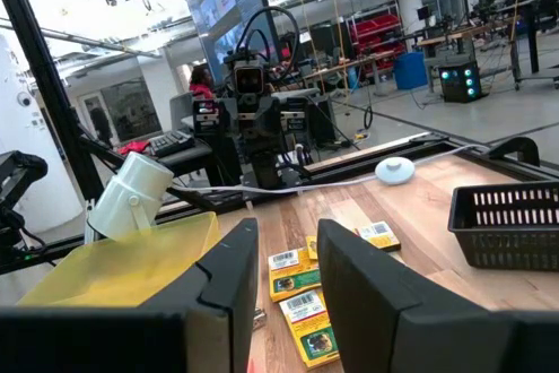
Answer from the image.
would 20 centimetres of forward travel leave the gripper short of the black slotted basket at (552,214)

yes

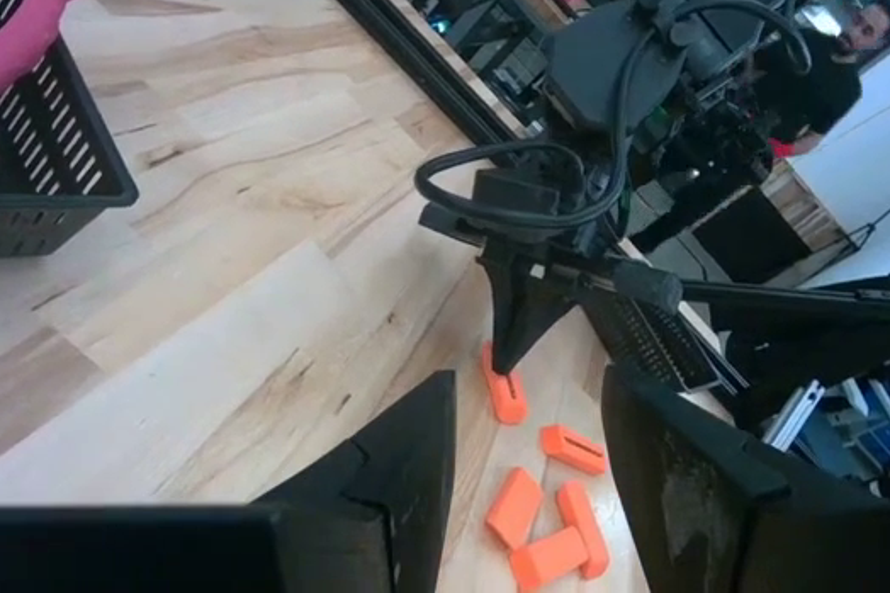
would 9 centimetres of forward travel leave the gripper short of the black slotted basket at (58,177)

yes

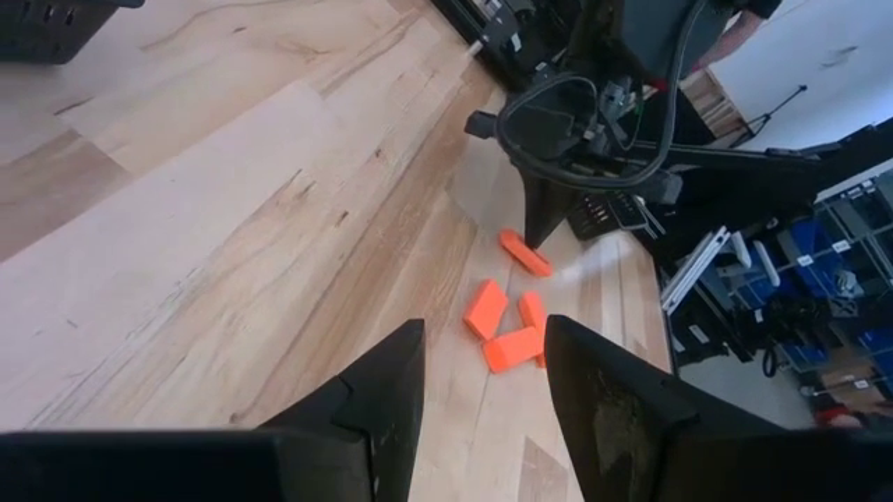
would 15 centimetres of forward travel leave the gripper short of the black slotted basket at (48,27)

no

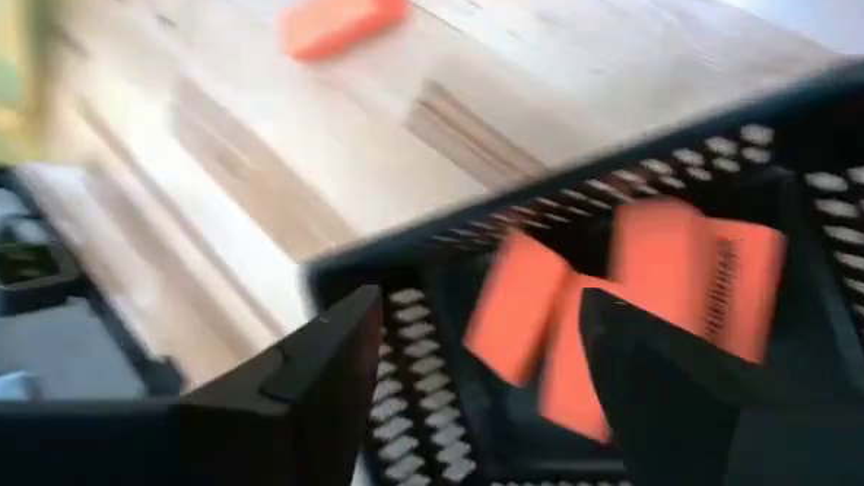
would 1 centimetre of forward travel leave the gripper short of the black slotted basket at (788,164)

yes

